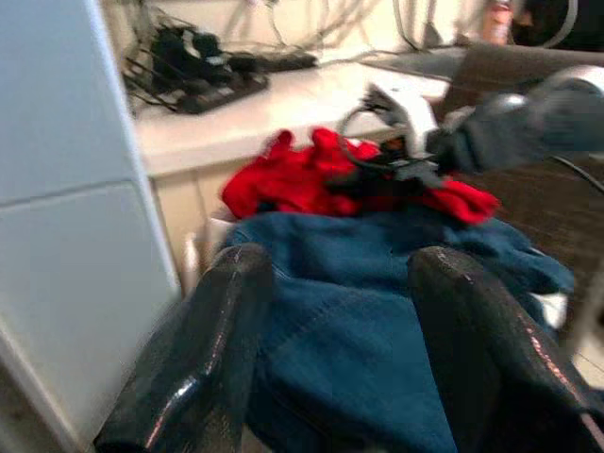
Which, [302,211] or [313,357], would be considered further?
[302,211]

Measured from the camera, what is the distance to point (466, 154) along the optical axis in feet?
1.141

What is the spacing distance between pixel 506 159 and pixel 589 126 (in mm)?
62

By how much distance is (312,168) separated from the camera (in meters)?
0.455

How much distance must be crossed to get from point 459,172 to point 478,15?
3.874 feet

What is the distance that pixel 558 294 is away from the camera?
0.348 m

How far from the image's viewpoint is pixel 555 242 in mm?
578

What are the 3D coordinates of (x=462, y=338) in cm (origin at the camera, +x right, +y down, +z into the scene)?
(2.9, 2.1, 7.1)

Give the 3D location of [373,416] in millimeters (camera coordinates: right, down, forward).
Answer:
(39, 108, 218)

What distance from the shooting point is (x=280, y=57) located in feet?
3.353

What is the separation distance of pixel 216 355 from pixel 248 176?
1.364 ft

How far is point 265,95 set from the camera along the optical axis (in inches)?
33.69

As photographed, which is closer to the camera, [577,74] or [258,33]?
[577,74]

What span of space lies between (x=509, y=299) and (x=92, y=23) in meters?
0.329

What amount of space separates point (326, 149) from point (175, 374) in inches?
16.51

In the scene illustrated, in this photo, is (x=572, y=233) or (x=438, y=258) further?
(x=572, y=233)

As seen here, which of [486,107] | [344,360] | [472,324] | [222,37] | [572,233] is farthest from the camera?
[222,37]

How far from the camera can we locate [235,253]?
0.091 m

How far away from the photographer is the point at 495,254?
35.3 centimetres

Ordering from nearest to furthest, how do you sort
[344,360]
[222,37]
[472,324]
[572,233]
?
[472,324] < [344,360] < [572,233] < [222,37]

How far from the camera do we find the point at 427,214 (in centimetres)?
37.4

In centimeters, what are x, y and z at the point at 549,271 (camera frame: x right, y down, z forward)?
(22.0, 4.1, 34.5)
